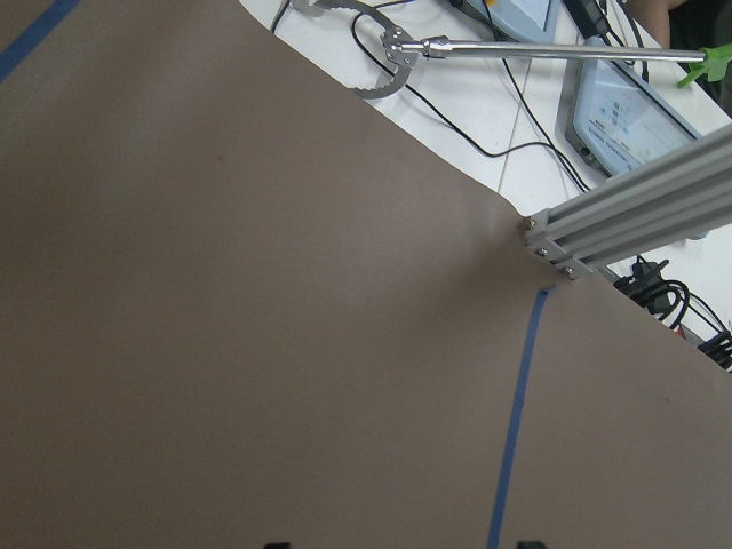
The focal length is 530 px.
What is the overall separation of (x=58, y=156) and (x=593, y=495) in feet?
1.44

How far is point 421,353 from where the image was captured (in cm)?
37.2

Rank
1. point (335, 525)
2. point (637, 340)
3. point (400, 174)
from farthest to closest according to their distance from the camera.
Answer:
point (637, 340) → point (400, 174) → point (335, 525)

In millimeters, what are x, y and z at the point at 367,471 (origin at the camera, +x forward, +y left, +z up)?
(325, -1, -119)

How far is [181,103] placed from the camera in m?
0.33

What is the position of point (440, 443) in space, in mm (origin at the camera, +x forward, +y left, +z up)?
(359, -50, -112)

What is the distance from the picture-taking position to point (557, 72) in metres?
0.77

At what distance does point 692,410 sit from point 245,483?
1.491 ft

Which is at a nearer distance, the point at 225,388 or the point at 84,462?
the point at 84,462

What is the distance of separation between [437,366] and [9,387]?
0.828ft

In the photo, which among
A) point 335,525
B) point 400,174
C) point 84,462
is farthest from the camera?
point 400,174

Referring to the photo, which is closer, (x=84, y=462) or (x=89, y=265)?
(x=84, y=462)

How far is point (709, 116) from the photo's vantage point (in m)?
1.00

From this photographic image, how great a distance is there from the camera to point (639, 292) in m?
0.64

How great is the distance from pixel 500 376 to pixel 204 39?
318 mm

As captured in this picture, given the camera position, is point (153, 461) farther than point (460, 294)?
No

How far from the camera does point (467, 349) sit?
1.294 ft

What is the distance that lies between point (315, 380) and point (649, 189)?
26.0 centimetres

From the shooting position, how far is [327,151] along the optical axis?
14.99 inches

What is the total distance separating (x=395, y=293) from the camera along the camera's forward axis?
1.232ft

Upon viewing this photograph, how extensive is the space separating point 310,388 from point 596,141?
1.922 ft

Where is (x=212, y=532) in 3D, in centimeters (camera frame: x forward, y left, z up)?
(27.2, 7.9, -13.1)

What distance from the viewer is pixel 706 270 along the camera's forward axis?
0.82 meters
